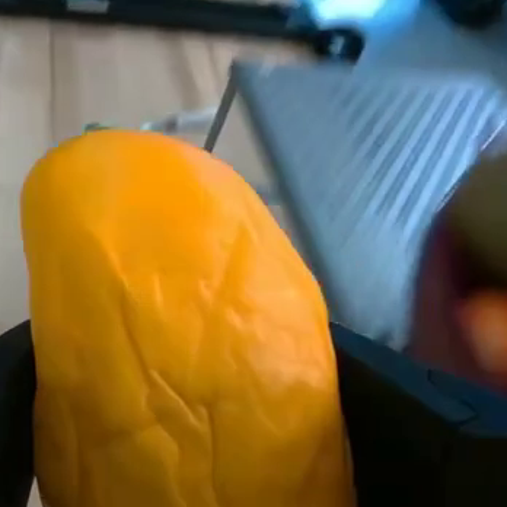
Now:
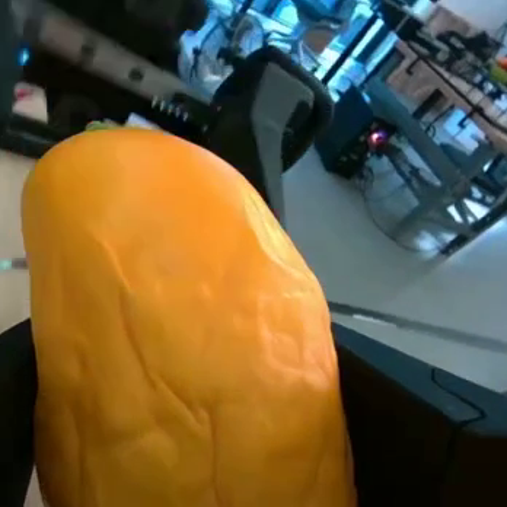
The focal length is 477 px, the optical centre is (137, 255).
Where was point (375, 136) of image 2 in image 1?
out of view
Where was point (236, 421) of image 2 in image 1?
moved
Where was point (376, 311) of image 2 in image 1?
out of view
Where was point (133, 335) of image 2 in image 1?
moved
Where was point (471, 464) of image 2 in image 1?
on the gripper
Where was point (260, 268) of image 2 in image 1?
moved
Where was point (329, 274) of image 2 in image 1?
hidden
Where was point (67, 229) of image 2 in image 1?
moved
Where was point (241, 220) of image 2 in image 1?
moved
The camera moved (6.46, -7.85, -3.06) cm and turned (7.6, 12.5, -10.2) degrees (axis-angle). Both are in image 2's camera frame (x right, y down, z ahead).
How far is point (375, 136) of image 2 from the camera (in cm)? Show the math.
In image 1: out of view, so can't triangulate
Estimated depth ≈ 335.1 cm
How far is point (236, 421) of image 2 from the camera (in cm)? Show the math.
In image 1: it moved, so can't triangulate
Estimated depth ≈ 6.6 cm
